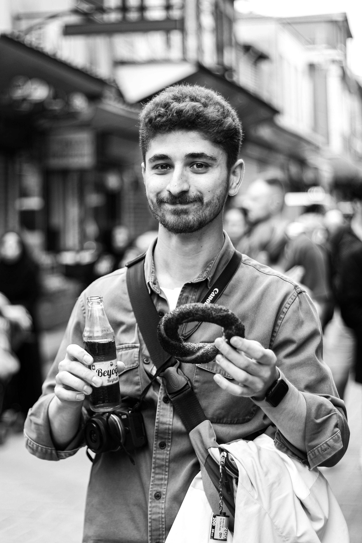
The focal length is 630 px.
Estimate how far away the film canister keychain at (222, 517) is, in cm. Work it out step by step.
Edges: (224, 451), (218, 542)
Actual size ≈ 24.8 cm
Size in the image = √((224 − 218)² + (542 − 451)²) = 91 px
Depth = focal length × actual size / size in the image = 630 × 24.8 / 91 = 171.7 cm
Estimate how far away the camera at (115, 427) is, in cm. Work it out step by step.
Edges: (84, 432), (145, 432)
Actual size ≈ 18.8 cm
Size in the image = 145 − 84 = 61 px
Depth = focal length × actual size / size in the image = 630 × 18.8 / 61 = 194.2 cm
